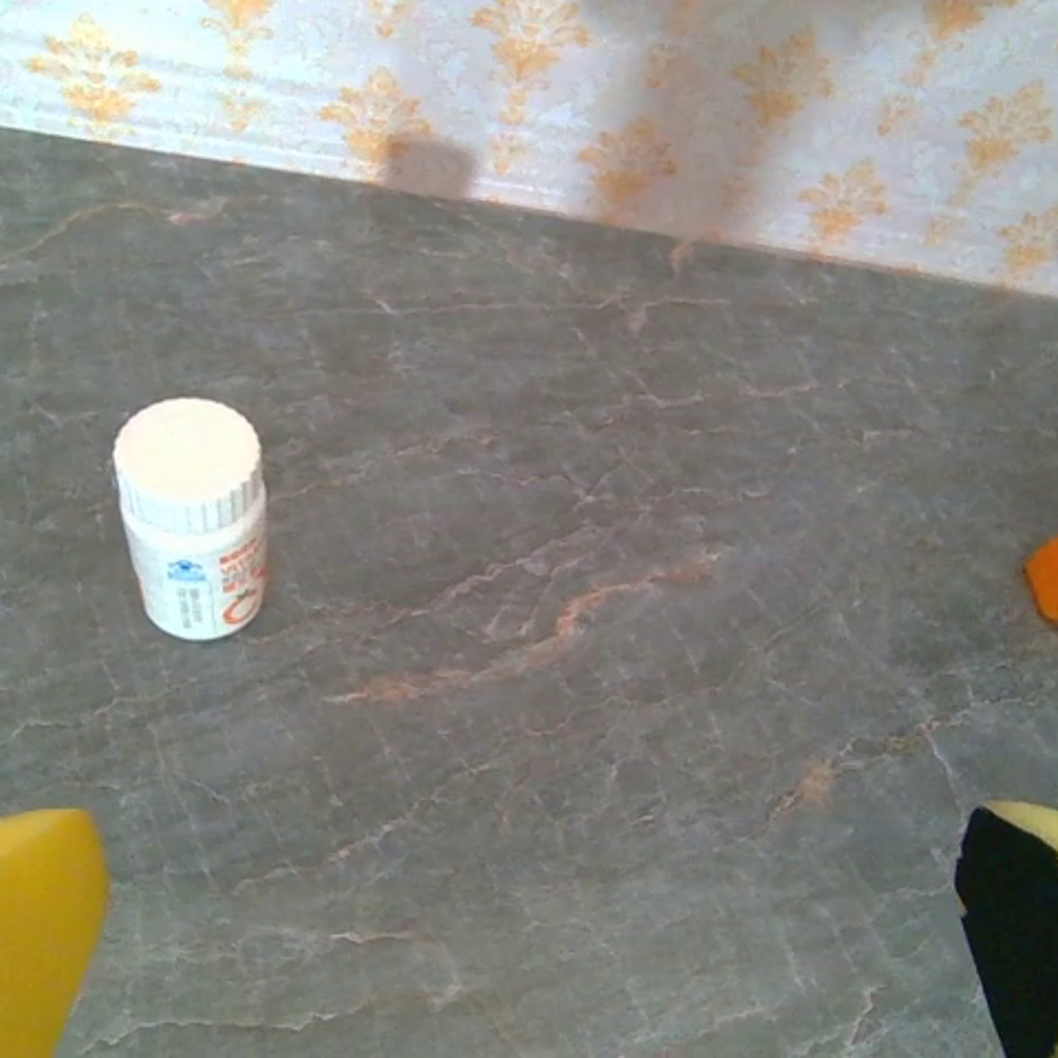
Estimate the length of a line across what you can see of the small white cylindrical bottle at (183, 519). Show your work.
Physical span ≈ 4.1 cm
Opposite edges: (125, 527), (266, 510)
Apparent span = √((266 - 125)² + (527 - 510)²) = 142 px
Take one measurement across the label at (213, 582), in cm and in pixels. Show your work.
Physical span ≈ 4.0 cm
Opposite edges: (142, 586), (265, 580)
Apparent span = √((265 - 142)² + (586 - 580)²) = 123 px
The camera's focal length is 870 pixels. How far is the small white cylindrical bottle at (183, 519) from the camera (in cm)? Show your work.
Depth = focal length · physical span / apparent span = 870 · 4.1 / 142 = 25.1 cm
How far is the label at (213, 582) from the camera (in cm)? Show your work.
Depth = focal length · physical span / apparent span = 870 · 4.0 / 123 = 28.3 cm
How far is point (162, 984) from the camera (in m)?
0.246
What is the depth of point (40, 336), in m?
0.374
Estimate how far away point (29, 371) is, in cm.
36.2
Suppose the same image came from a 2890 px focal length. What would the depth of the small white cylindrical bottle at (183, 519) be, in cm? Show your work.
Depth = focal length · physical span / apparent span = 2890 · 4.1 / 142 = 83.4 cm
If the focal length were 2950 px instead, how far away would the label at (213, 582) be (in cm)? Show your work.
Depth = focal length · physical span / apparent span = 2950 · 4.0 / 123 = 95.9 cm
